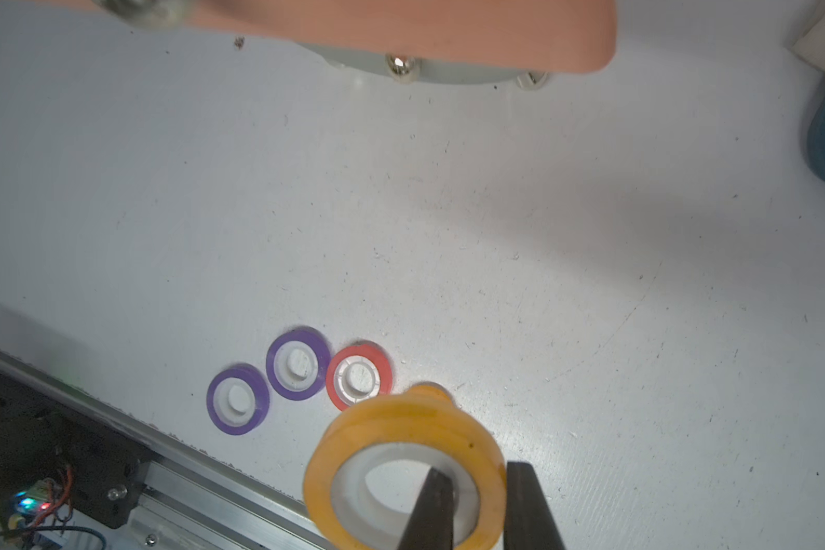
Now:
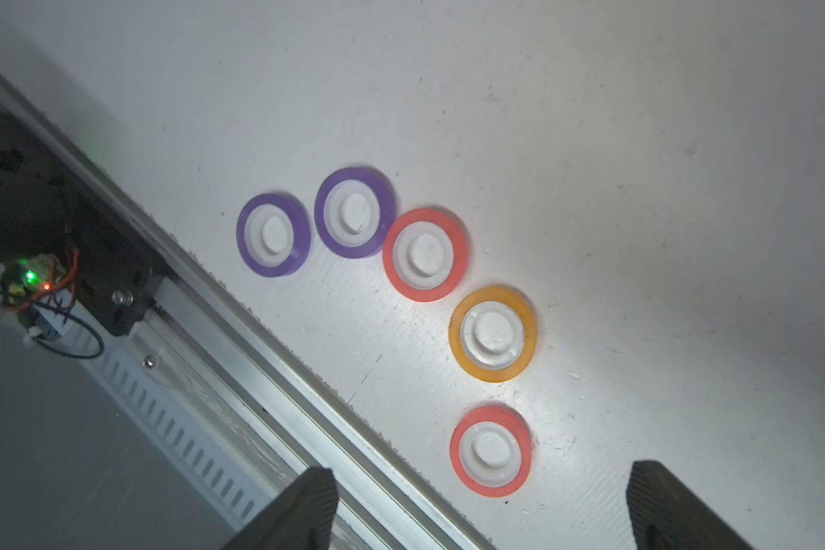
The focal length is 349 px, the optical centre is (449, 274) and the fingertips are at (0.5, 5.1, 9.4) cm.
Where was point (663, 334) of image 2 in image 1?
[539, 382]
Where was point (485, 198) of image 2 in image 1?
[392, 325]
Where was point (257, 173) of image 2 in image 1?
[214, 355]
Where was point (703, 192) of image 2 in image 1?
[532, 280]
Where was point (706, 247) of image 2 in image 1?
[546, 315]
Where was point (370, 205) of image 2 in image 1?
[308, 355]
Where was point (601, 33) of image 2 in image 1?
[437, 197]
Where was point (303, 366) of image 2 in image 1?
[285, 497]
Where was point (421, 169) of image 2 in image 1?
[340, 317]
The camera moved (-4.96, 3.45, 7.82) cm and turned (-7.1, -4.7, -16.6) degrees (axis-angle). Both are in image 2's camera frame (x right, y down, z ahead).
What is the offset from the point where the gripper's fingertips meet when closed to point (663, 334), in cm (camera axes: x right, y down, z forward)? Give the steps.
Match in image 1: (539, 382)
Lens distortion: small
With the camera's turn undone = (539, 382) rotated by (7.1, 4.7, 16.6) degrees = (538, 363)
Disparity in x = 538 - 663 = -125 px
Pixels from centre = 538 - 449 = 89 px
Depth = (focal length * move right - pixels from centre * move ahead) / disparity = (349 * (-4.96) - 89 * 7.82) / (-125) = (-1731.04 - 695.98) / (-125) = -2427.02 / (-125) = 19.4 cm
Right of the camera ~ 11.9 cm
Down from the camera ~ 3.1 cm
From the fingertips = (right, down, depth) - fingertips = (11.9, 3.1, 19.4) - (0.5, 5.1, 9.4) = (11.4, -2.0, 10.0) cm
Between the fingers? no
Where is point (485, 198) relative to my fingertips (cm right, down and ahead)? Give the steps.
Match in image 1: (392, 325)
Lens distortion: small
With the camera's turn undone = (392, 325) rotated by (7.1, 4.7, 16.6) degrees = (415, 268)
Disparity in x = 415 - 485 = -70 px
Pixels from centre = 415 - 449 = -34 px
Depth = (focal length * move right - pixels from centre * move ahead) / disparity = (349 * (-4.96) - (-34) * 7.82) / (-70) = (-1731.04 - (-265.88)) / (-70) = -1465.16 / (-70) = 20.9 cm
Right of the camera ~ 2.1 cm
Down from the camera ~ -4.2 cm
From the fingertips = (right, down, depth) - fingertips = (2.1, -4.2, 20.9) - (0.5, 5.1, 9.4) = (1.6, -9.3, 11.5) cm
Between the fingers? no
